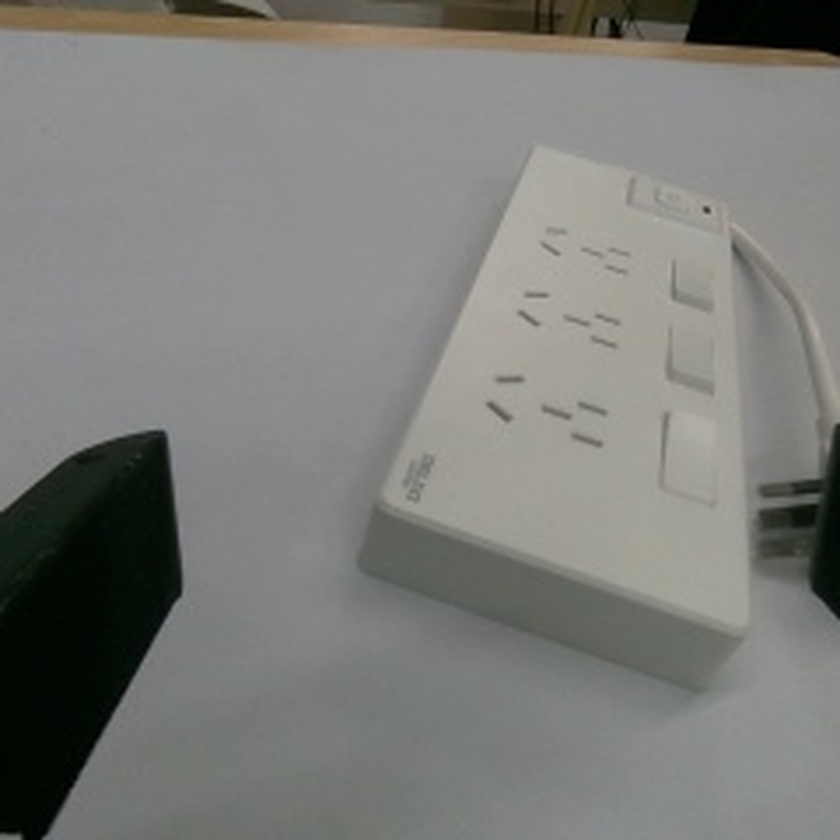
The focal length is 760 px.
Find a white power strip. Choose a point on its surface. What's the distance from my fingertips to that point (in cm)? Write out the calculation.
Where the fingertips would meet: pixel (482, 463), depth ≈ 11.2 cm
White power strip: pixel (558, 519), depth ≈ 17.1 cm
Forward = object depth − fingertip depth = 17.1 − 11.2 = 5.9 cm
Right of the fingertips ≈ 2.3 cm
Down from the fingertips ≈ 1.6 cm
Distance = √(forward² + right² + down²) = √(5.9² + 2.3² + 1.6²) = 6.5 cm
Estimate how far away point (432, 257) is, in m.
0.284
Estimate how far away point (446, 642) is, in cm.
16.9
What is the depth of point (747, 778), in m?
0.159
